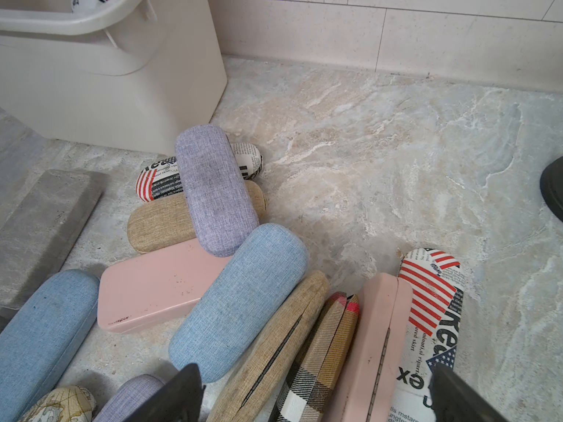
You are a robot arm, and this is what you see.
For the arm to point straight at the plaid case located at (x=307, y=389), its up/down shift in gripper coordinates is 9cm down.
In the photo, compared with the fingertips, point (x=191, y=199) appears higher.
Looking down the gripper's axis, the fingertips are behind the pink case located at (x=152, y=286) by 15cm.
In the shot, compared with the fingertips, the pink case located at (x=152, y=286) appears higher.
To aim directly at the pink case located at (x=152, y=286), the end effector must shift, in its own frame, down.
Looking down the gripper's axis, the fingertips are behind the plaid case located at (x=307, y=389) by 6cm.
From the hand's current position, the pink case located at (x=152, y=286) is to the left.
